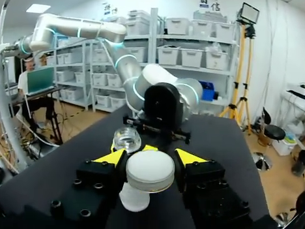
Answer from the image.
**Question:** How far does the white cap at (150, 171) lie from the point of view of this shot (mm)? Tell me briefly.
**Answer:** Looking through the camera, the white cap at (150, 171) is about 98 mm away.

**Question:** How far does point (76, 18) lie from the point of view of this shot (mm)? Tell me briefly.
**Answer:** Looking through the camera, point (76, 18) is about 481 mm away.

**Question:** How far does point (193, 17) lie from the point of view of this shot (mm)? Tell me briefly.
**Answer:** Looking through the camera, point (193, 17) is about 1768 mm away.

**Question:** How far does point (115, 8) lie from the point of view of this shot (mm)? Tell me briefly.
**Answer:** Looking through the camera, point (115, 8) is about 2105 mm away.

